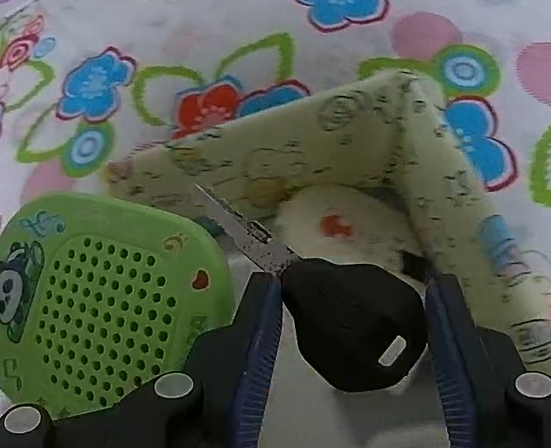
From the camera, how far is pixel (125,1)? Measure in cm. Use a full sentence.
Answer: Relative to the camera, pixel (125,1) sits at a depth of 45.5 centimeters.
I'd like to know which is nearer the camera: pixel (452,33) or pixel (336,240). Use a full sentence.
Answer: Weighing pixel (452,33) against pixel (336,240) for camera distance, the nearer is pixel (336,240).
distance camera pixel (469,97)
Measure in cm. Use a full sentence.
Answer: The depth of pixel (469,97) is 32.0 centimeters.
